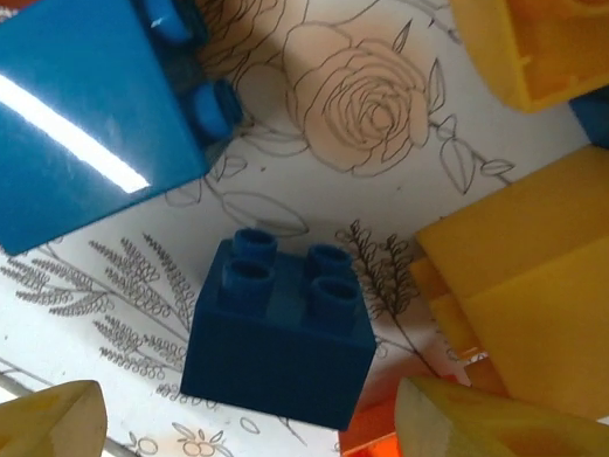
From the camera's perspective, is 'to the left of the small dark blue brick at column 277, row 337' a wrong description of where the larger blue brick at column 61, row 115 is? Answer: no
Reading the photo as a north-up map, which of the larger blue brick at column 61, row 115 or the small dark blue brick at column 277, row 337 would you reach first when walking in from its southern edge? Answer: the small dark blue brick
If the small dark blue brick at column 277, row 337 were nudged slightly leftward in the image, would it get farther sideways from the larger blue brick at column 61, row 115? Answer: no
